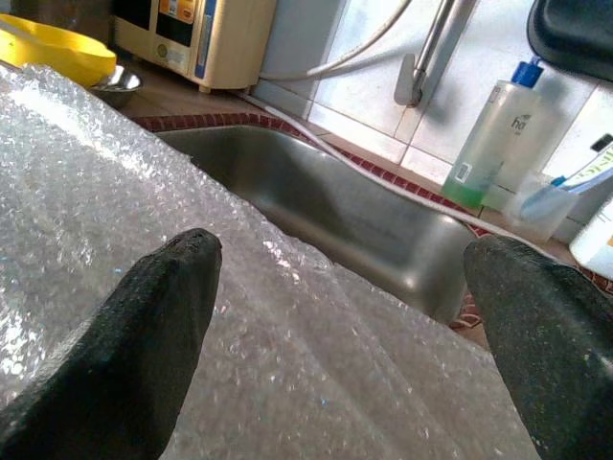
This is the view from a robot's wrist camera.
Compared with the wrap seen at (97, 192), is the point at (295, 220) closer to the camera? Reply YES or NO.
NO

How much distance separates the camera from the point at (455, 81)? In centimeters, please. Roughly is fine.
57

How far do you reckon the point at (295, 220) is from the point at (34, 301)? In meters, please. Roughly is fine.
0.49

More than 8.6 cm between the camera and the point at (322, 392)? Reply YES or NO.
YES

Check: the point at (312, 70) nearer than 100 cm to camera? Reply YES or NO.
YES

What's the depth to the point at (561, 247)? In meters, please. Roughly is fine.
0.52

